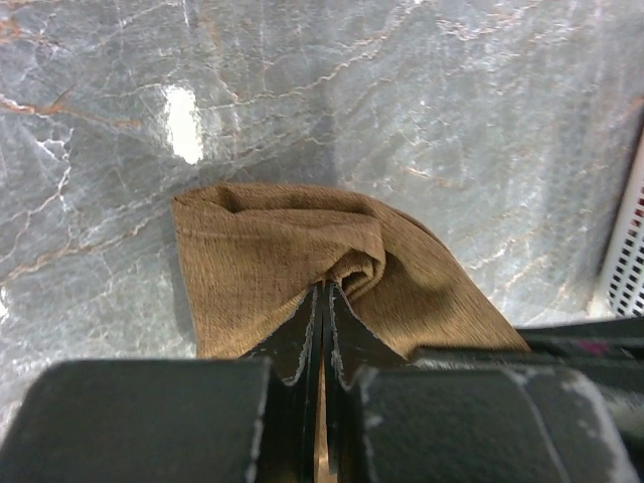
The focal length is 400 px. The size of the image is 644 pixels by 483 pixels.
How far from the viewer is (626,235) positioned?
353 millimetres

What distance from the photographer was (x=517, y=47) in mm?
203

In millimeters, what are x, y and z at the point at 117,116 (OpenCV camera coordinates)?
(-64, -39, 120)

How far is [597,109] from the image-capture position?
0.271 m

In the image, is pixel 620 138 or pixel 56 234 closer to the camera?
pixel 56 234

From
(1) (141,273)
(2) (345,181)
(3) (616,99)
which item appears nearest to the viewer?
(1) (141,273)

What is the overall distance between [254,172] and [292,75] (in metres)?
0.038

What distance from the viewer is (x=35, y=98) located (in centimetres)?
10.7

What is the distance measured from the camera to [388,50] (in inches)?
6.37

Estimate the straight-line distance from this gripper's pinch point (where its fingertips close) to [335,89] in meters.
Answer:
0.080

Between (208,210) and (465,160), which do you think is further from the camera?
(465,160)

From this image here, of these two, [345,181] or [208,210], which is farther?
[345,181]

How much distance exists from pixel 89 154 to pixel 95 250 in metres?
0.032

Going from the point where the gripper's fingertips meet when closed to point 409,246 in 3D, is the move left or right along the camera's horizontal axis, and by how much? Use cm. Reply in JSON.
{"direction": "right", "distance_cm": 3.1}

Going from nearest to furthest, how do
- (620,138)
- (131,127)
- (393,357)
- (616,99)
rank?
(393,357) < (131,127) < (616,99) < (620,138)

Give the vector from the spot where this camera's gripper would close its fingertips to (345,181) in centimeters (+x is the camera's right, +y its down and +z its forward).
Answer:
(1.0, -4.6, 2.9)

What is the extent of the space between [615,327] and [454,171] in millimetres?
114

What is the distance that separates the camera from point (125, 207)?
131 mm

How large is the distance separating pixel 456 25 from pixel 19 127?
17.1 cm

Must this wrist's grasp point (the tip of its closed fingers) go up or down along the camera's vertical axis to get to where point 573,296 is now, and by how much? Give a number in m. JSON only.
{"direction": "down", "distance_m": 0.035}

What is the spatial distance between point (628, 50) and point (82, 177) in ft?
1.080

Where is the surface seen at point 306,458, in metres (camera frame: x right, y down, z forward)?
(-0.004, 0.036, 0.065)

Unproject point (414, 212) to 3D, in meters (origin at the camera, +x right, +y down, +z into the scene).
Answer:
(0.046, -0.016, 0.211)

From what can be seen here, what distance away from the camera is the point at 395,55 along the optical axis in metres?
0.165

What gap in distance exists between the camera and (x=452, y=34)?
0.176m

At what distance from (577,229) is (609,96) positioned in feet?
0.365

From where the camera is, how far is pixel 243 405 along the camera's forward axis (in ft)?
0.104
